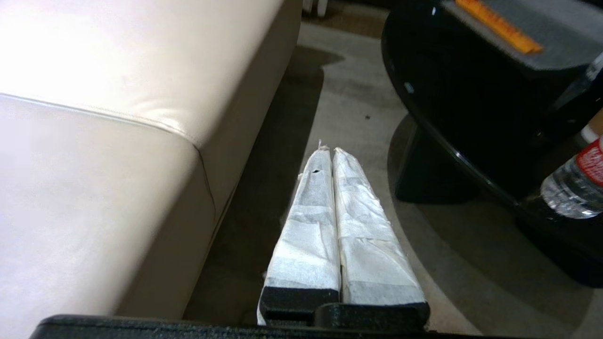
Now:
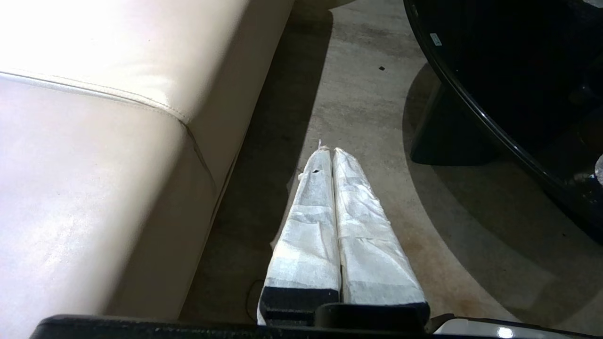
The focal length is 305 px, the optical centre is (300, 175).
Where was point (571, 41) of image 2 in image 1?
[518, 93]
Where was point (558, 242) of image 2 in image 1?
[537, 277]
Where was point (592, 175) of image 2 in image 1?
[539, 196]
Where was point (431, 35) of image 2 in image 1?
[405, 84]
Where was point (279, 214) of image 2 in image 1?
[271, 246]
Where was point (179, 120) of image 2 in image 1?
[193, 145]
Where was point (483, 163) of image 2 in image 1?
[462, 202]
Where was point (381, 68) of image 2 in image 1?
[367, 117]
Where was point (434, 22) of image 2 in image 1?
[409, 75]
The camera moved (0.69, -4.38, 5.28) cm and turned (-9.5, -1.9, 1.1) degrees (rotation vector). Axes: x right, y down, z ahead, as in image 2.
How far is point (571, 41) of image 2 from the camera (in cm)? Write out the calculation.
Same point in image 1: (518, 93)
Lens distortion: small
With the camera's turn undone = (518, 93) rotated by (9.5, 1.9, -1.1) degrees = (546, 28)
Parallax in x = 546 − 571 = -25 px
Pixels from centre = 546 − 300 = 246 px
Depth = (focal length × move right − pixels from centre × move ahead) / parallax = (305 × 0.69 − 246 × 5.28) / (-25) = (210.45 − 1298.88) / (-25) = -1088.43 / (-25) = 43.5 cm
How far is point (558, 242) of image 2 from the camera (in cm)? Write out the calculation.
Same point in image 1: (537, 277)
Lens distortion: small
With the camera's turn undone = (537, 277) rotated by (9.5, 1.9, -1.1) degrees = (545, 221)
Parallax in y = 221 − 242 = -21 px
Pixels from centre = 221 − 175 = 46 px
Depth = (focal length × move down − pixels from centre × move ahead) / parallax = (305 × (-4.38) − 46 × 5.28) / (-21) = (-1335.9 − 242.88) / (-21) = -1578.78 / (-21) = 75.2 cm
